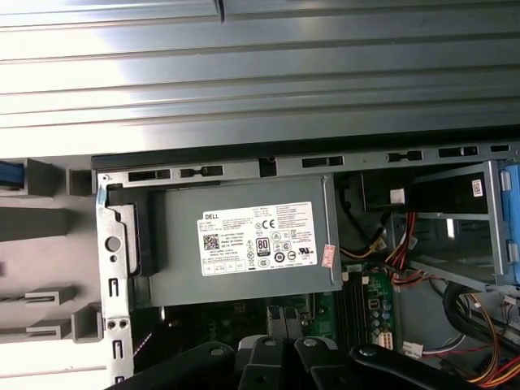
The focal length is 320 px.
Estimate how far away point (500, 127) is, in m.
0.214
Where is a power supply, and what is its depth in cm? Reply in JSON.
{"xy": [244, 243], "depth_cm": 21.5}
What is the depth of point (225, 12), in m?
0.381
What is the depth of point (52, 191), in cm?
35.9
